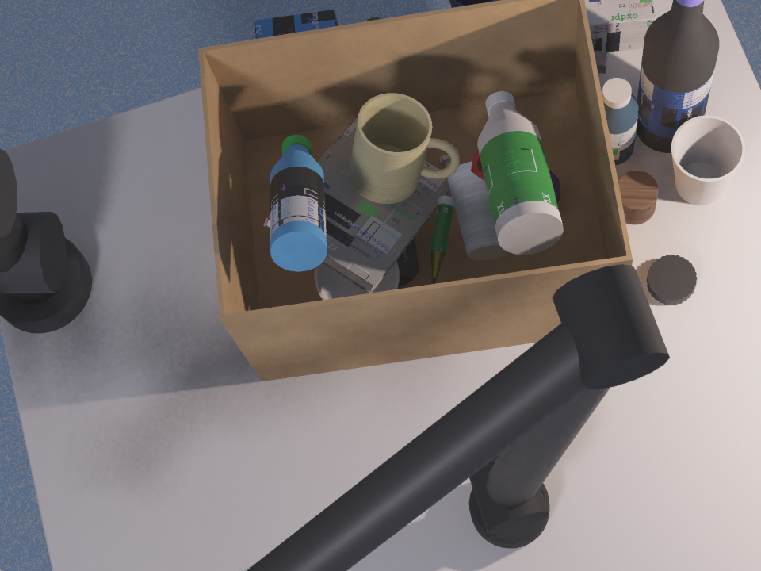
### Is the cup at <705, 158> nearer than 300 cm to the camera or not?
Yes.

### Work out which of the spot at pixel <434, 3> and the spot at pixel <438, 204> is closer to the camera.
The spot at pixel <438, 204>.

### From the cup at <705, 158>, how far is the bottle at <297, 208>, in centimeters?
49 cm.

